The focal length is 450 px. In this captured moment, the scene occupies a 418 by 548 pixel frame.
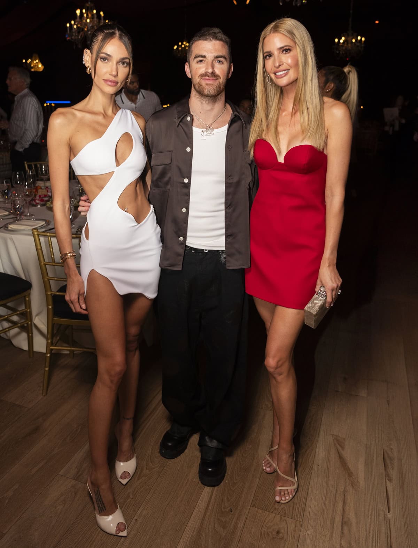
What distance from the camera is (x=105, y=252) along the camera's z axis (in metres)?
1.71

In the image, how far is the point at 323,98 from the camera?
174 cm

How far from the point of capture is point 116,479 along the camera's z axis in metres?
2.05

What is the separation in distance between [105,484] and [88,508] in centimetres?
18

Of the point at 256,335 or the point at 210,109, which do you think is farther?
the point at 256,335

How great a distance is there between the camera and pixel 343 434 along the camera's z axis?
2.36 m

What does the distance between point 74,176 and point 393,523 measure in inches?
157

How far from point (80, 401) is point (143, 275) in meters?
1.14

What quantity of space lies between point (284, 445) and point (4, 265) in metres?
2.16

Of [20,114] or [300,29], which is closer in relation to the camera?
[300,29]

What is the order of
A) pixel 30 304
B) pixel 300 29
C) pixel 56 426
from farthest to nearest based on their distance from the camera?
pixel 30 304, pixel 56 426, pixel 300 29

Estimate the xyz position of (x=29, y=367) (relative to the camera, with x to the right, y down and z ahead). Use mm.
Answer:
(-1172, 608, 2910)

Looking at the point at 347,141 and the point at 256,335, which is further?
the point at 256,335

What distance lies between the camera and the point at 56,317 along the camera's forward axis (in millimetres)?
2615

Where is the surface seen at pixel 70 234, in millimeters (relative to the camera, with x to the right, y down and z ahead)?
(-535, -154, 1729)

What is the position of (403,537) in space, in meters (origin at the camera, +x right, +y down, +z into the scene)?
(0.78, 1.06, 1.79)

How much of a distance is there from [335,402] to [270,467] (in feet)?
2.31

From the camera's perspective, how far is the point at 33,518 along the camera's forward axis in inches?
72.5

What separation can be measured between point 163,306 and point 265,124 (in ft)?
2.93

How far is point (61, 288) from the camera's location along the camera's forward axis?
110 inches

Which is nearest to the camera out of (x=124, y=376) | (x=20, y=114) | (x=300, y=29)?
(x=300, y=29)

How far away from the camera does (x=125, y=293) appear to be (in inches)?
70.4

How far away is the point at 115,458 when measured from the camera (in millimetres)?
2154
